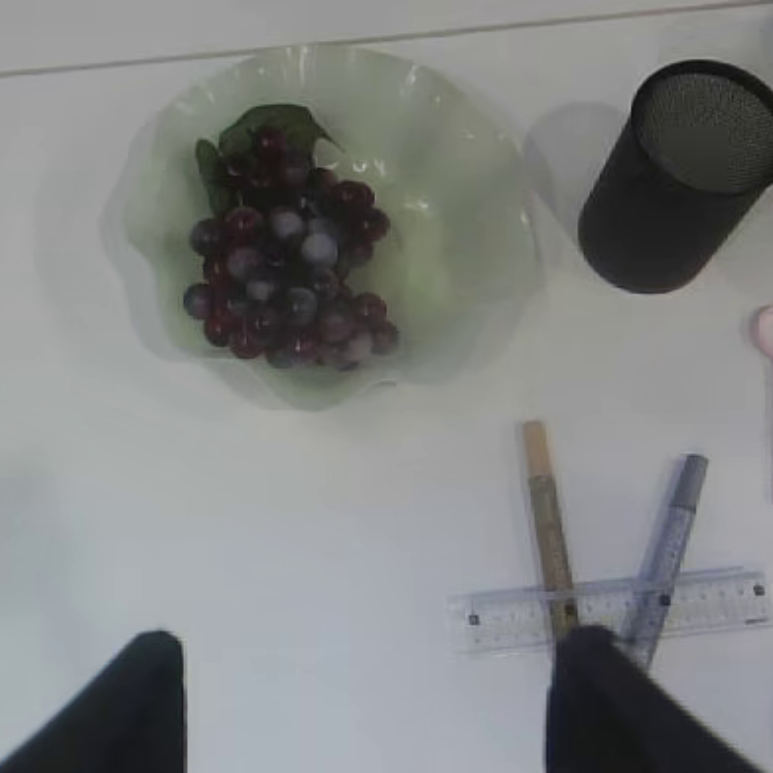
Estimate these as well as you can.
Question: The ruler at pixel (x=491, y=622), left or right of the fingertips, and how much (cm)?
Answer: 6.8 centimetres right, approximately.

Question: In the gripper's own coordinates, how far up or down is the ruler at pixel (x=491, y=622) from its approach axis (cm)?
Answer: You'd move 19.2 centimetres down.

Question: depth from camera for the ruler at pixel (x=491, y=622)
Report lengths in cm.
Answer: 49.7 centimetres, roughly.

